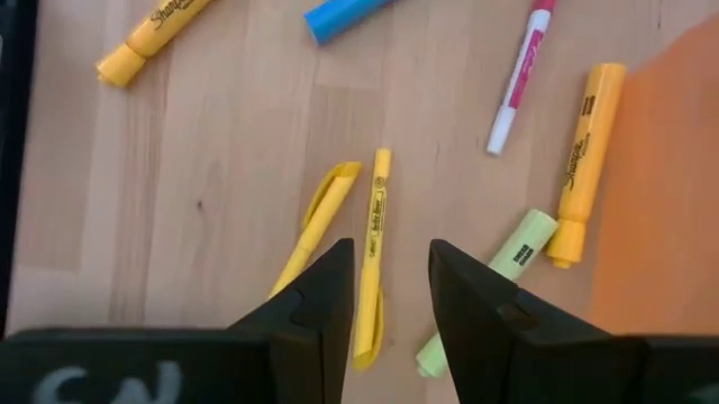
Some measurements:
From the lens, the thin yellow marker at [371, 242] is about twenty-three centimetres away.
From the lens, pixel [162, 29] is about twenty-two centimetres away.
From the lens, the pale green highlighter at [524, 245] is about twenty-one centimetres away.
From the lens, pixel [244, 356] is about three centimetres away.
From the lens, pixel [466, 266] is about nine centimetres away.
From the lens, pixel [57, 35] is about twenty-four centimetres away.
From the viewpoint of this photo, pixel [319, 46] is twenty-three centimetres away.
